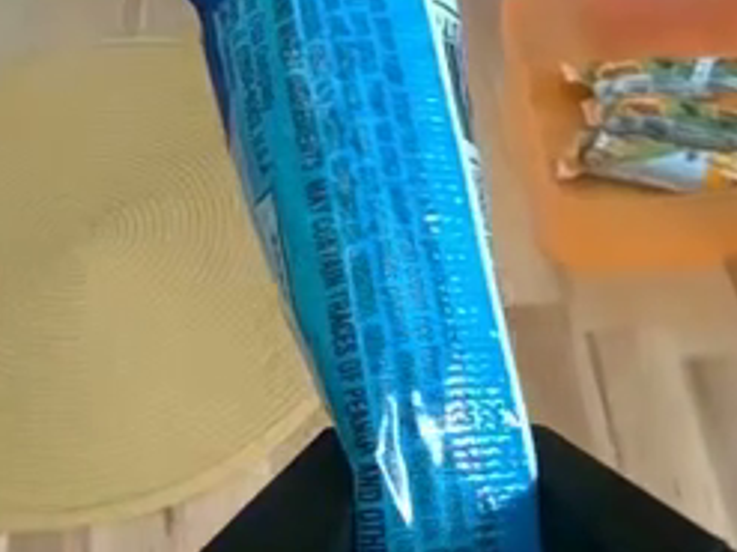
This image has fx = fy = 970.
Please compute the straight-line distance between the spot at <153, 538> and the spot at <455, 455>. Use inches. Just the number.
=> 16
Find how much deeper the spot at <138, 499> is than the spot at <455, 455> in this image. Use inches. Just the number.
=> 15
what is distance of the spot at <568, 517> to the camera
Use inches. Just the number.
=> 3
Check if the spot at <395, 341> is closer to camera than the spot at <138, 371>. Yes or no?
=> yes
What is the depth value of the spot at <153, 538>, in inches? Just the number.
=> 18
